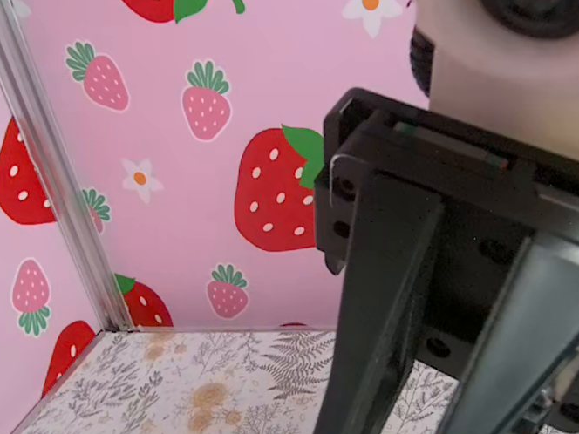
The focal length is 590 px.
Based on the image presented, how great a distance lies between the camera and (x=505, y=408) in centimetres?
11.2

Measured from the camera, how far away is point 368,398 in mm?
122

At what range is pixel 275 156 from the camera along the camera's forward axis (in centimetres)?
75.8

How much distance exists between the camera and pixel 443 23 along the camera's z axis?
0.10 m

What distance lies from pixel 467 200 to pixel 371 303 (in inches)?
1.26

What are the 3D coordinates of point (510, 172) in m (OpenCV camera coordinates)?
(0.053, -0.010, 0.137)

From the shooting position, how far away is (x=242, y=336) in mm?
808

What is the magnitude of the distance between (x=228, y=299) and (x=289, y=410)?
25.9 centimetres

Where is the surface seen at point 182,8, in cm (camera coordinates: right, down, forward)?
(-12.3, -22.7, 71.0)

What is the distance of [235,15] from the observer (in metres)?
0.69

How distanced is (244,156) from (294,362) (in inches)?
10.10

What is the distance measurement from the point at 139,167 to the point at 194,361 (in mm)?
260

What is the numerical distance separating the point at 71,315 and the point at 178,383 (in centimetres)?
23.8

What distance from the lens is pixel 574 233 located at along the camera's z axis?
12.6 cm

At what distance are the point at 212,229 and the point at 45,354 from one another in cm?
28.1

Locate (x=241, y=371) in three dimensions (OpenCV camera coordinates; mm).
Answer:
(-58, 187, 743)

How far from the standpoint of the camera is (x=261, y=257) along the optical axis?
833 millimetres

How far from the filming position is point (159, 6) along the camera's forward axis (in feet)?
2.36
